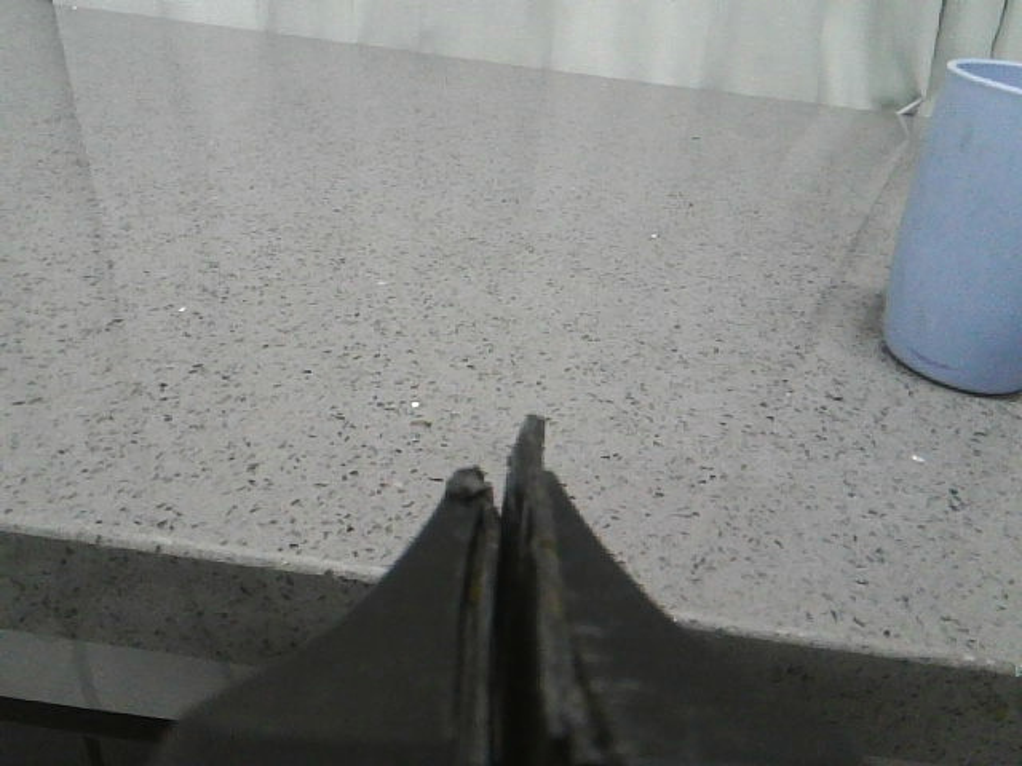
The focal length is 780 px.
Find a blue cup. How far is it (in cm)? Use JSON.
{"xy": [952, 318], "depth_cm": 28.2}
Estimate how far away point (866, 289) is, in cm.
36.4
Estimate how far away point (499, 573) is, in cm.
10.8
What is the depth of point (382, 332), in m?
0.284
